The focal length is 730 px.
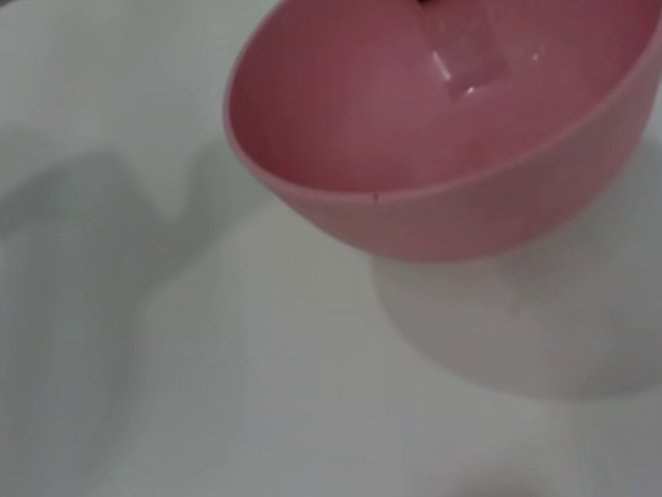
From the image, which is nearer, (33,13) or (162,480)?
(162,480)

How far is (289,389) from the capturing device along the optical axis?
0.281 meters

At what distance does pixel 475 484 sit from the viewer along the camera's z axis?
0.245 meters

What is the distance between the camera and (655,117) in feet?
1.101

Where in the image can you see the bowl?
(458, 111)

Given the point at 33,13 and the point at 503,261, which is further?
the point at 33,13

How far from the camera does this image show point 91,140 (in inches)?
15.86

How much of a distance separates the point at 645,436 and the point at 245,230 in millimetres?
185

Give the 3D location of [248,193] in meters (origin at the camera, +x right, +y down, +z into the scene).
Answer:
(-0.040, -0.026, 0.353)

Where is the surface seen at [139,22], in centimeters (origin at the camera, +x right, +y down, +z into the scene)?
(-12.2, -14.3, 47.0)

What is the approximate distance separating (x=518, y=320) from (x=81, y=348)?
180 mm

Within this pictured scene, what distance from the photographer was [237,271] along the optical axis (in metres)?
0.323

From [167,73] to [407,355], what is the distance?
24.0 centimetres

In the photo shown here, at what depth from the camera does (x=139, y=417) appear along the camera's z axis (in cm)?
28.6

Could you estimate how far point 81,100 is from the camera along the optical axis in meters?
0.428

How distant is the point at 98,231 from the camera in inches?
14.00

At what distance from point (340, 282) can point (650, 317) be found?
119 millimetres

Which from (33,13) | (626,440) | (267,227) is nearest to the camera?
(626,440)
